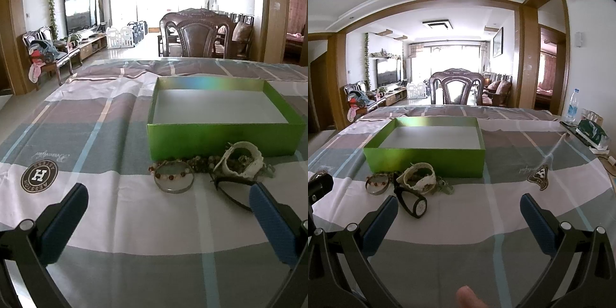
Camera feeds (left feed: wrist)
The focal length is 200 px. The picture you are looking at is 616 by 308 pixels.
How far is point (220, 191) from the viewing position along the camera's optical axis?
0.903 ft

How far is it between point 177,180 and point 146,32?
5.757 m

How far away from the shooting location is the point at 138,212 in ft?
0.856

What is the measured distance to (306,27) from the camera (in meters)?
2.006

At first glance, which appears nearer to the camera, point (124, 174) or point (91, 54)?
point (124, 174)

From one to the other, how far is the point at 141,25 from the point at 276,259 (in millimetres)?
5670

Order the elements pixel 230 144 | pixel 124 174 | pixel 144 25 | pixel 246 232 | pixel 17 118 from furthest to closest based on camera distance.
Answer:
pixel 144 25
pixel 17 118
pixel 124 174
pixel 230 144
pixel 246 232

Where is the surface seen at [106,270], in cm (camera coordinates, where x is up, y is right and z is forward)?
(-14.1, -5.8, 20.0)

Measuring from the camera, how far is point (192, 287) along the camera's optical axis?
0.179m

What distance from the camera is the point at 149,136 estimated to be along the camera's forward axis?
301mm

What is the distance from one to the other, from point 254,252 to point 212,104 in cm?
34.0

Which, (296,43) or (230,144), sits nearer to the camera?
(230,144)

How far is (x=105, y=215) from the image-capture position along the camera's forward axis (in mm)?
259

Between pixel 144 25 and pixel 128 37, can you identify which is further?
pixel 144 25

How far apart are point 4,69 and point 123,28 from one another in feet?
9.994

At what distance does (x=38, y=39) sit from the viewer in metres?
2.524

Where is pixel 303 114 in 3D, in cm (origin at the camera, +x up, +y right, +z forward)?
(9.2, 40.3, 40.5)

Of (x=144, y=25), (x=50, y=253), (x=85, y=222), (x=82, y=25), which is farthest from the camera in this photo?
(x=144, y=25)

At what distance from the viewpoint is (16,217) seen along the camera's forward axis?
0.247 m

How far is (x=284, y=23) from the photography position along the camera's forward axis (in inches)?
60.00

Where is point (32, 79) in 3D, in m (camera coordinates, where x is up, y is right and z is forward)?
(1.102, -1.974, 2.522)

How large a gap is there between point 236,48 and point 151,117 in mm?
2656

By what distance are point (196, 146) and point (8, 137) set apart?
0.468 metres
